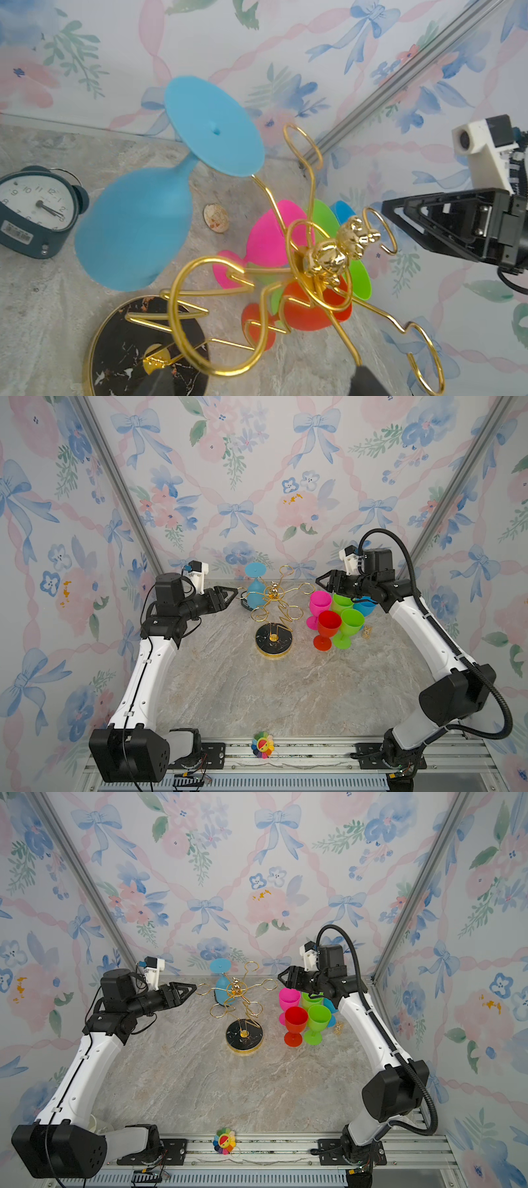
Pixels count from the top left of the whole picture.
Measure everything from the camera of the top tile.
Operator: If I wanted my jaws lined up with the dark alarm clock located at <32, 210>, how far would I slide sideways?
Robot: left: 24.5 centimetres
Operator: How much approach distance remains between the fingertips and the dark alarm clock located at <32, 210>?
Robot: 24.6 centimetres
